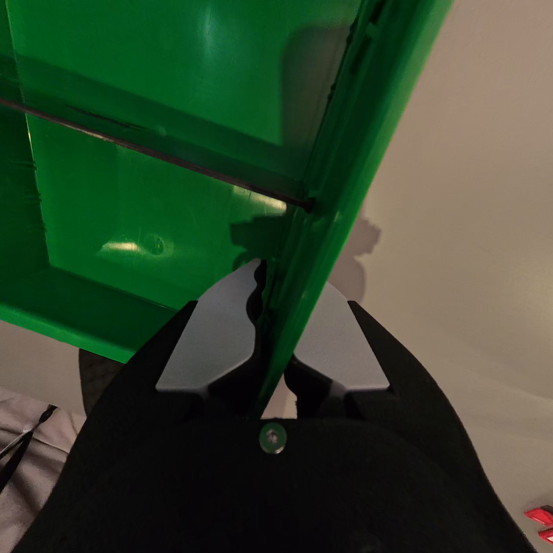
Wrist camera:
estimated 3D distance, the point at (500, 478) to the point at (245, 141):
378 mm
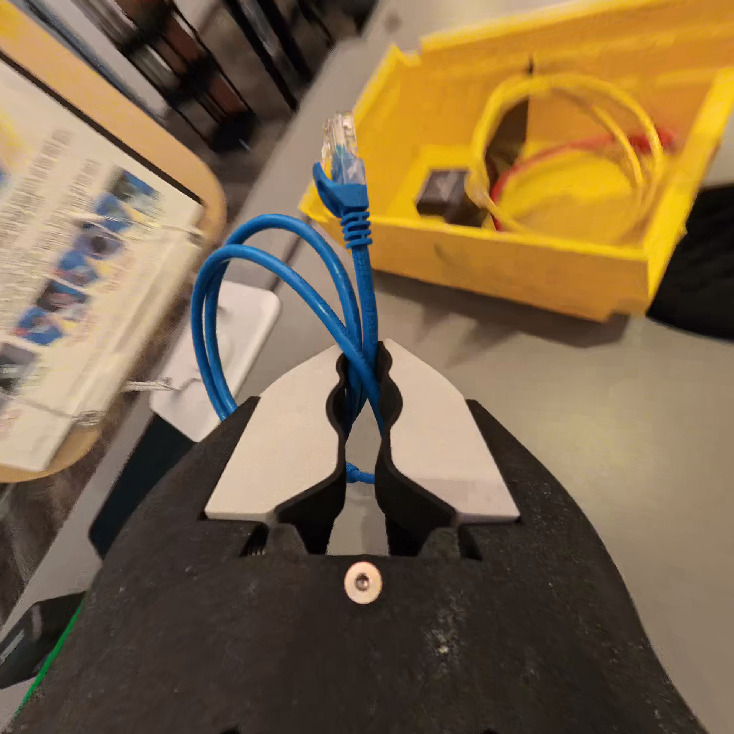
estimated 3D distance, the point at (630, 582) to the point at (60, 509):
2525 mm
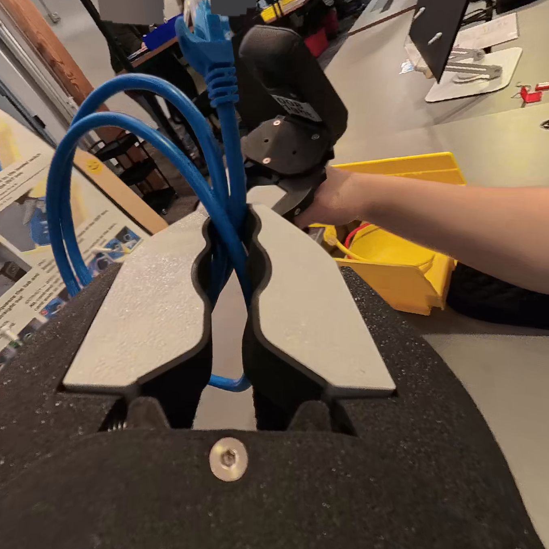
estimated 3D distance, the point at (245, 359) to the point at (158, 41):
2696 mm
